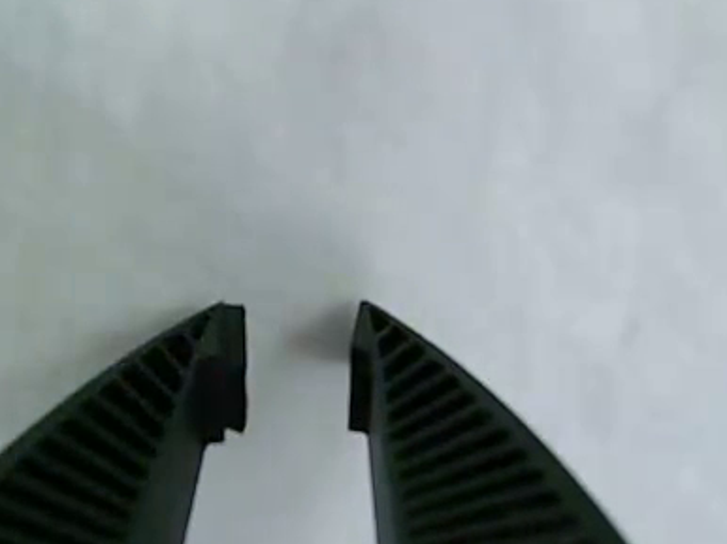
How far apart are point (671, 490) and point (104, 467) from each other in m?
0.087

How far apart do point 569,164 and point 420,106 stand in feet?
0.075

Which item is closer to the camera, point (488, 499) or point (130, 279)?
point (488, 499)

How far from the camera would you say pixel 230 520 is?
0.441 feet

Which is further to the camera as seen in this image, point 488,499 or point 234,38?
point 234,38

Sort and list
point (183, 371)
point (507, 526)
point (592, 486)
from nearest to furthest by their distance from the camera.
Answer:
point (507, 526)
point (183, 371)
point (592, 486)

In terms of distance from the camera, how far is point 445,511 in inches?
3.54

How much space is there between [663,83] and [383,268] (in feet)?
0.154

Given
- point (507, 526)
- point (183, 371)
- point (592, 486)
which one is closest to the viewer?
point (507, 526)

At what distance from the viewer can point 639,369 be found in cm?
13.2

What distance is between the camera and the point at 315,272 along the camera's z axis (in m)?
0.126

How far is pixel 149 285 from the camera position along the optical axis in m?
0.125

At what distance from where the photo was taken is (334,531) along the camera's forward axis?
13.6 cm

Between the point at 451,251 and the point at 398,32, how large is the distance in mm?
32

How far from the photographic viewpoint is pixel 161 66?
11.7 cm

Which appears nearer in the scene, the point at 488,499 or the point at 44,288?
the point at 488,499

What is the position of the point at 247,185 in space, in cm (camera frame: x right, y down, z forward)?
(-1.7, -1.3, 12.2)

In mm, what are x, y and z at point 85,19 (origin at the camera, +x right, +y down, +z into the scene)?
(-39, -35, 115)

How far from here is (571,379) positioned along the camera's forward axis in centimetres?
13.2

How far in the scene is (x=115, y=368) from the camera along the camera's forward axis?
0.359ft

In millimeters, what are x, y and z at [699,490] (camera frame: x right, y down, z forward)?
(50, 33, 137)
